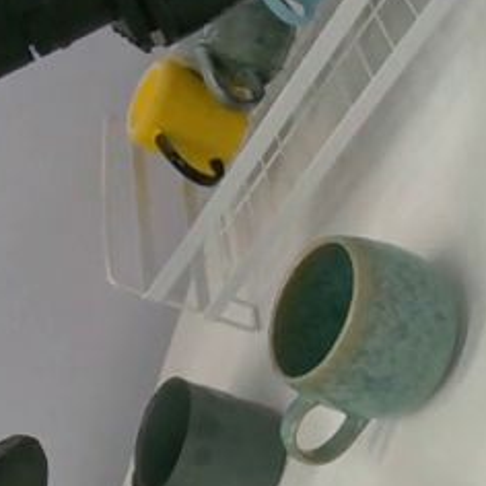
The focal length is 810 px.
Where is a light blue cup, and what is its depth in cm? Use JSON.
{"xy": [369, 318], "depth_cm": 44.6}
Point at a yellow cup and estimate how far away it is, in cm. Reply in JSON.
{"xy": [182, 122], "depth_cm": 71.2}
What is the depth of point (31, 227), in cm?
83.9
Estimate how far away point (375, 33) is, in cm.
67.1
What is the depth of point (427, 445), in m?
0.488
